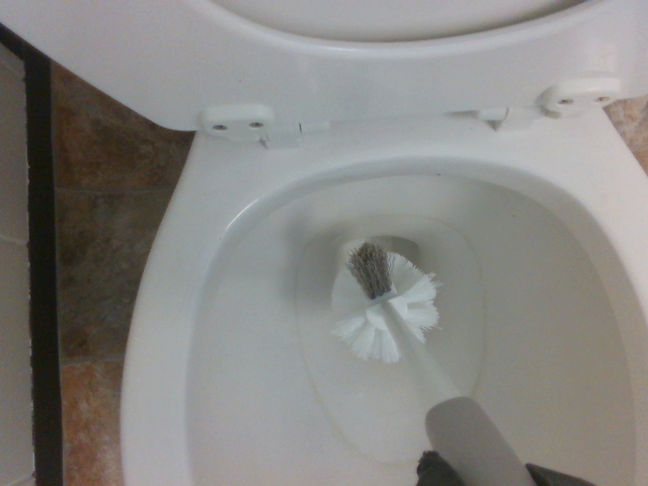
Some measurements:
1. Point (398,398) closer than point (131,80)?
no
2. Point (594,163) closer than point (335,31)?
no
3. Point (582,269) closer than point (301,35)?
no
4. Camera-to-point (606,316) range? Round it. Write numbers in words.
thirty-nine centimetres
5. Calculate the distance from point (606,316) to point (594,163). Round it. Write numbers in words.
ten centimetres
